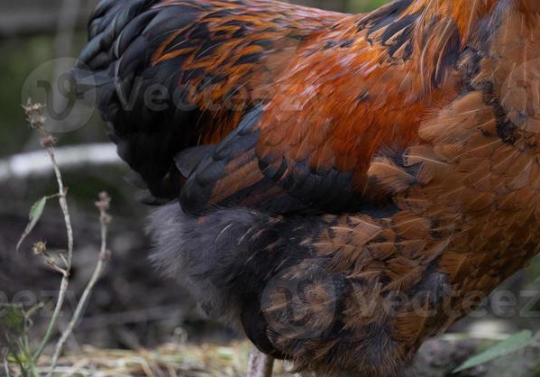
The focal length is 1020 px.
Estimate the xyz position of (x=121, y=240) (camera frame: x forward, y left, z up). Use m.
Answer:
(5.68, 0.81, -0.28)

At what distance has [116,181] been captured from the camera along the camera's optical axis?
19.3 ft

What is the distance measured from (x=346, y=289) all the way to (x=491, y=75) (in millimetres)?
754

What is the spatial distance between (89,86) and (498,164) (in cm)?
155

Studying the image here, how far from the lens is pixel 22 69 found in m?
6.36

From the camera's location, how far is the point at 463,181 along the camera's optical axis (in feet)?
9.32

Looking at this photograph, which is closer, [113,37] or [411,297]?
[411,297]

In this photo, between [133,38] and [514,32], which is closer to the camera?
[514,32]

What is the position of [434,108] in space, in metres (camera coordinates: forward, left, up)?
(2.90, -0.48, 0.23)

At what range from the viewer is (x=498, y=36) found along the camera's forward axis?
9.43ft

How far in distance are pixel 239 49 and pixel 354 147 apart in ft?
2.25

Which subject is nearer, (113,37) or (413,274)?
(413,274)

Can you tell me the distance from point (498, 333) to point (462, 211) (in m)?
1.69

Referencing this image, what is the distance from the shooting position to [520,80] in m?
2.85

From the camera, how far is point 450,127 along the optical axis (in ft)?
9.31

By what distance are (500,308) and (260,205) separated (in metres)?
1.92

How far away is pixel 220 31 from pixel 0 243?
2285 millimetres

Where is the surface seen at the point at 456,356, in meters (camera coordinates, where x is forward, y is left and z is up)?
(3.92, -0.72, -0.64)

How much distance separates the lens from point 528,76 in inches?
112

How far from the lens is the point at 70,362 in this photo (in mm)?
4071

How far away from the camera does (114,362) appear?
4067 millimetres
